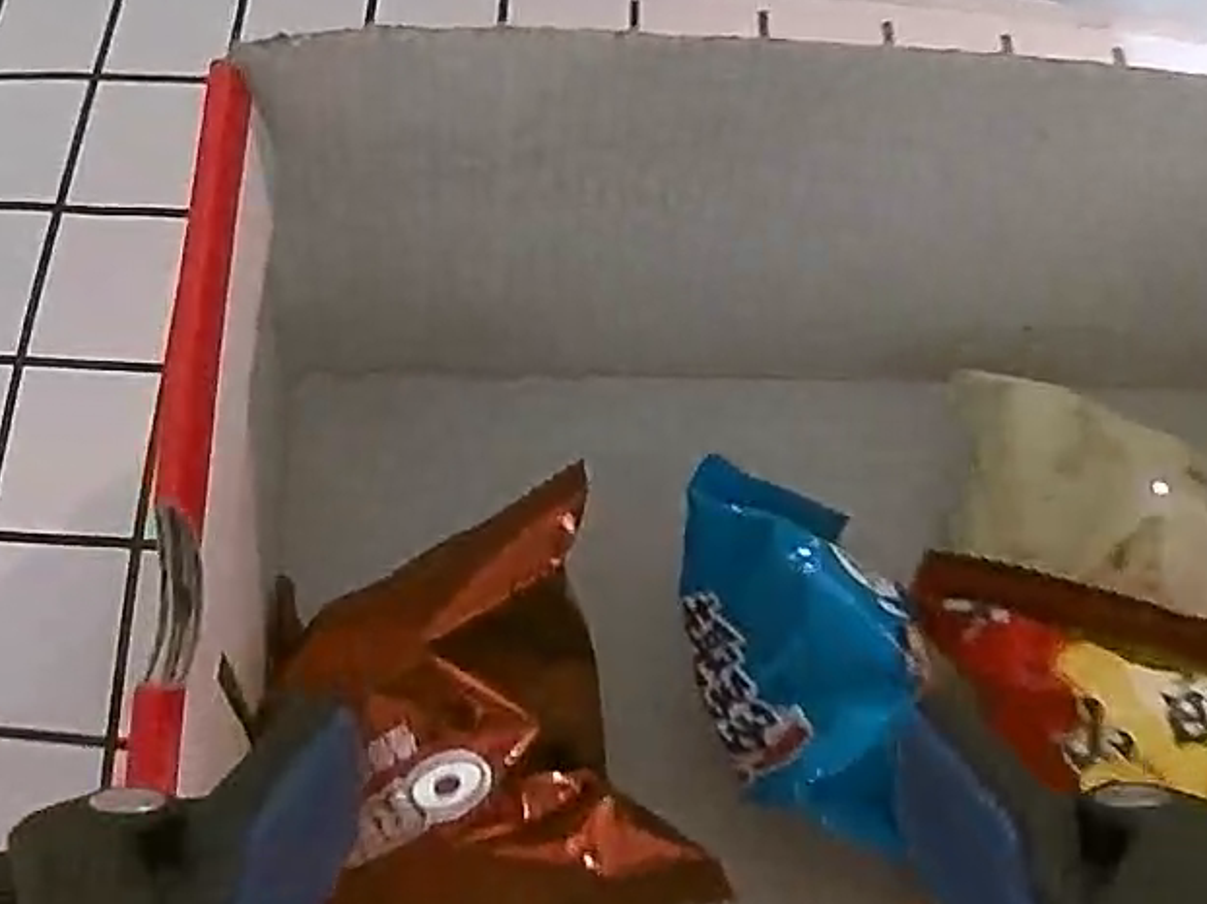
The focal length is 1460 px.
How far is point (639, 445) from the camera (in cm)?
34.1
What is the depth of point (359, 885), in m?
0.244
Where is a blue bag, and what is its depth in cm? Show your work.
Pixel: (802, 643)
Edge pixels: (690, 646), (914, 665)
Size in the image = √((914 − 690)² + (665 − 646)²) = 225 px
Physical size ≈ 4.4 cm
Depth = focal length × physical size ÷ size in the image = 1460 × 4.4 ÷ 225 = 28.6 cm
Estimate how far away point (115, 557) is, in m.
0.315
